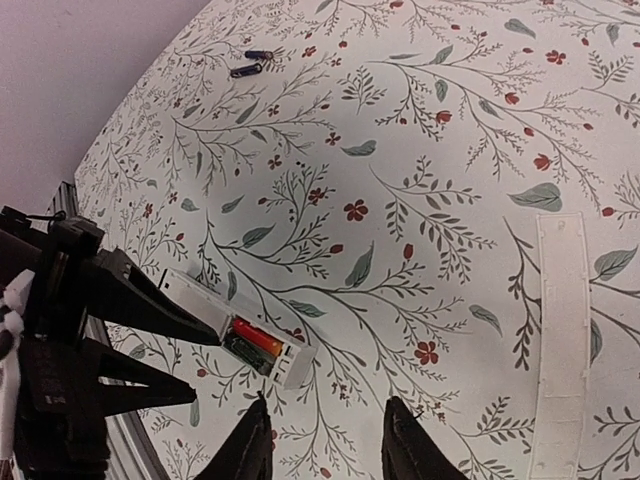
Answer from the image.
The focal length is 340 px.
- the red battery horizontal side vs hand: left
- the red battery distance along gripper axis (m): 0.102
